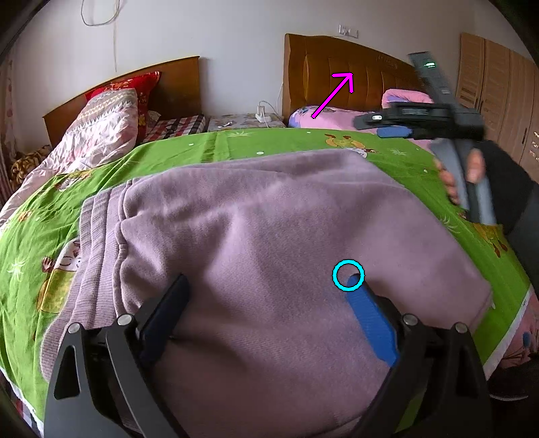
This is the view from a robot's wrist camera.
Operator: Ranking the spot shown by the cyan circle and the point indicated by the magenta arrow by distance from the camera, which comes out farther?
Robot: point indicated by the magenta arrow
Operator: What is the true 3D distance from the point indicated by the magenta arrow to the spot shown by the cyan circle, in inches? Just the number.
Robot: 65.2
